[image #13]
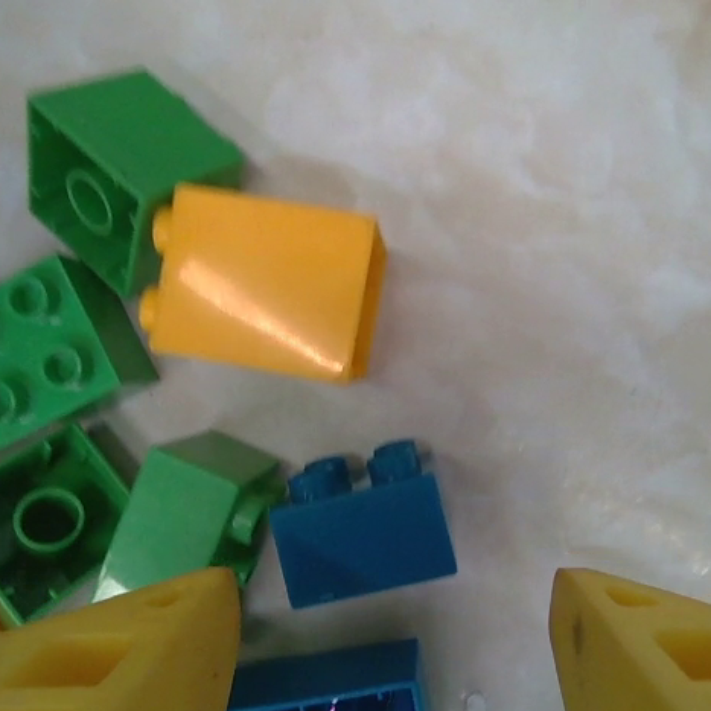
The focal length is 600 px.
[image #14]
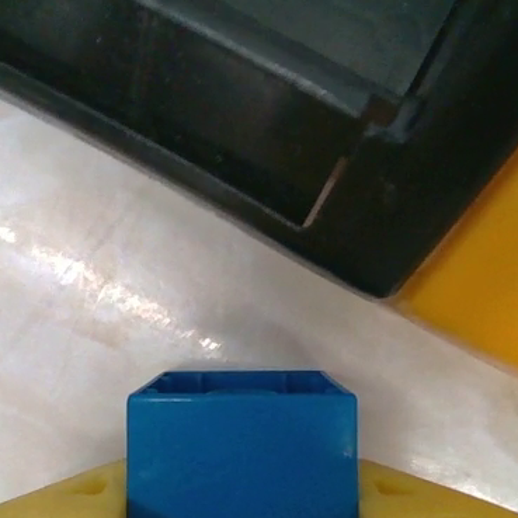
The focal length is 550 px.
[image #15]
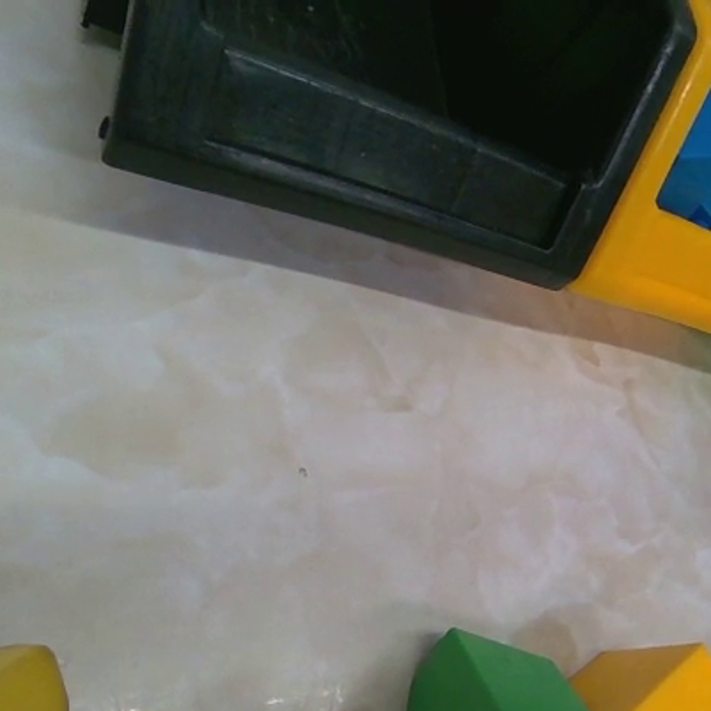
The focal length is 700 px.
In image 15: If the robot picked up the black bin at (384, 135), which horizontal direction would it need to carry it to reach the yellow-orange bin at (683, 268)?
right

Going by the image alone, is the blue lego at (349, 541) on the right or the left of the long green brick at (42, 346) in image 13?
right

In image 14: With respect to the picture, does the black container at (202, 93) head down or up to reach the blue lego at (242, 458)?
down

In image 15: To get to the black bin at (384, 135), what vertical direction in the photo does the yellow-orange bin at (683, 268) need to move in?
up

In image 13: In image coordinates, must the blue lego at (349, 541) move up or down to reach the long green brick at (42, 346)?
up

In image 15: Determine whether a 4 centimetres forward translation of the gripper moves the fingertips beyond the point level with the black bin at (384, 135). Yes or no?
no

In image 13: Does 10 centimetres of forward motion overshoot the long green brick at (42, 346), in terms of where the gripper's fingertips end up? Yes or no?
yes

